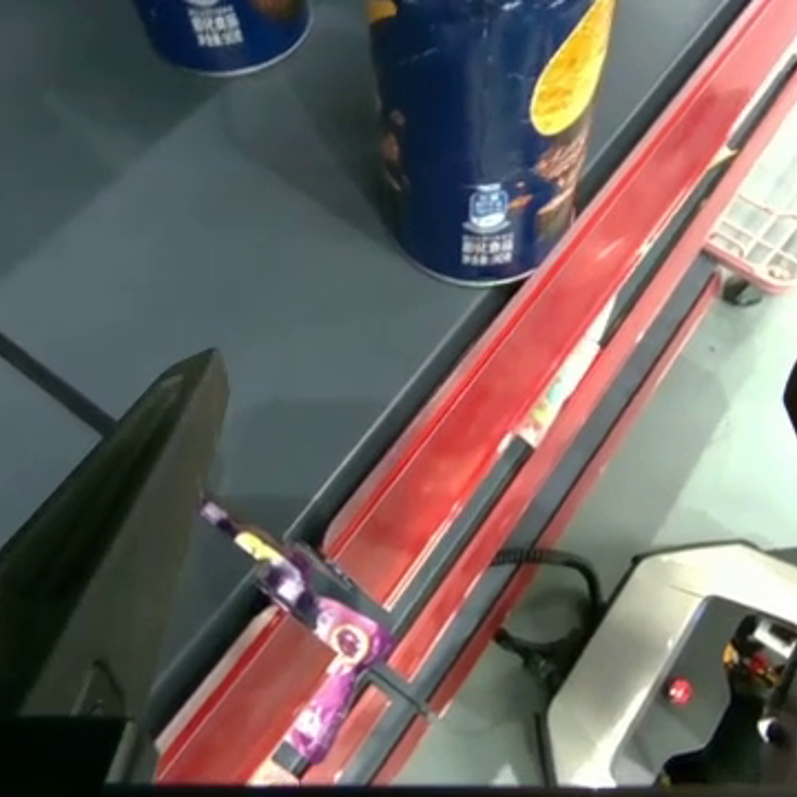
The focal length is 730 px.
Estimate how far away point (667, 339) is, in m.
1.192
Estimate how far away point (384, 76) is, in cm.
19.2
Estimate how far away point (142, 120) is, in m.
0.279
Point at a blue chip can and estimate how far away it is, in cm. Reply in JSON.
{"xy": [490, 65], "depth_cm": 17.4}
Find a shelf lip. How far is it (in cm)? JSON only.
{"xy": [410, 497], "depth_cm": 23.0}
